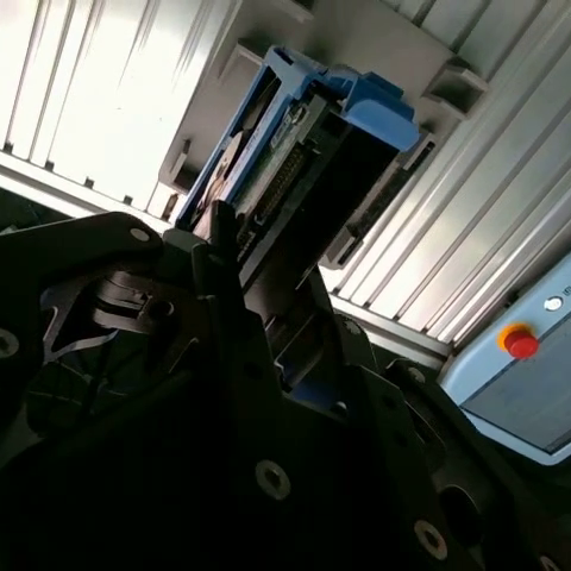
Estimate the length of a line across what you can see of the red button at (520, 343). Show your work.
Physical size ~ 3.1 cm
Opposite edges: (510, 333), (532, 354)
Size in the image = sqrt((532 - 510)**2 + (354 - 333)**2) = 30 px
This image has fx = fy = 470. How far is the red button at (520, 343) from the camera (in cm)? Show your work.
Depth = focal length * physical size / size in the image = 470 * 3.1 / 30 = 48.6 cm
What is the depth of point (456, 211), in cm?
46.0
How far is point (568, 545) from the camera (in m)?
0.087
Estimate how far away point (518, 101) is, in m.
0.408
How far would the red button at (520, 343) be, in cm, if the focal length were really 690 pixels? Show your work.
Depth = focal length * physical size / size in the image = 690 * 3.1 / 30 = 71.3 cm
